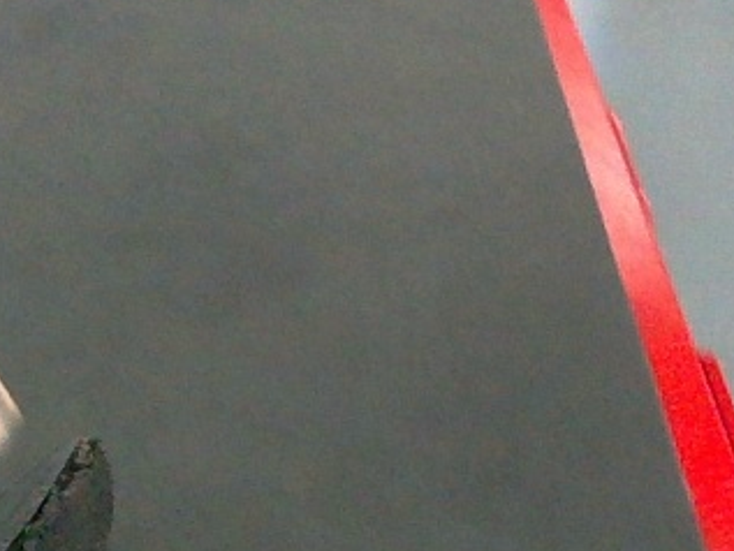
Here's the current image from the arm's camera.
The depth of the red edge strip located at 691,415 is 46.9 centimeters.
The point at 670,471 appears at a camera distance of 43.4 centimeters.
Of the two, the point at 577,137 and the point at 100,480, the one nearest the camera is the point at 100,480.
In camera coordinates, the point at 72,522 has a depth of 9.0 centimeters.
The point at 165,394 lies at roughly 46.9 centimeters from the camera.
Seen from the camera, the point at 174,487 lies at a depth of 42.0 centimeters.
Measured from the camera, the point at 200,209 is 60.6 centimeters away.
